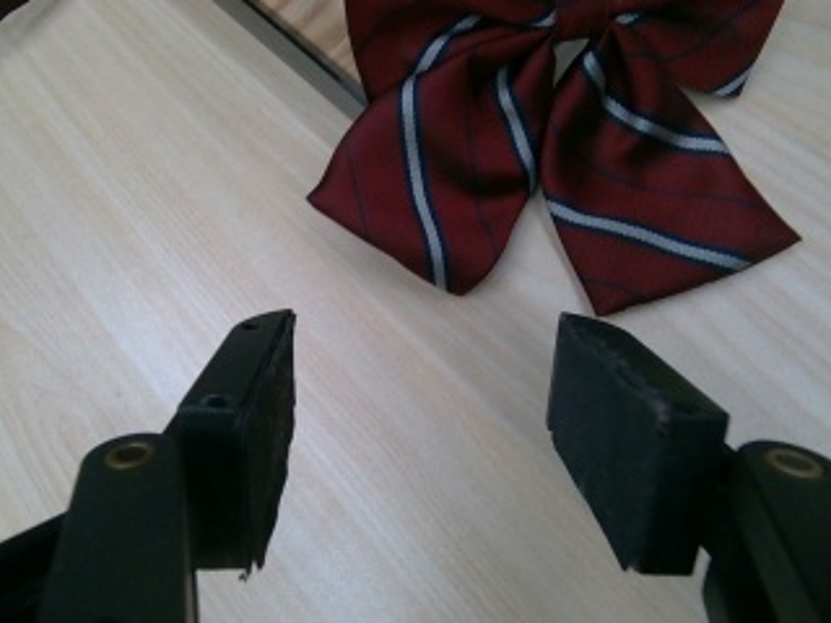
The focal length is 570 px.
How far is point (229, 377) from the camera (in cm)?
7.7
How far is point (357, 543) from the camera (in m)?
0.183
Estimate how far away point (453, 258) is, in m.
0.180
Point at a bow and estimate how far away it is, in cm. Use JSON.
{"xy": [476, 131], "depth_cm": 17.4}
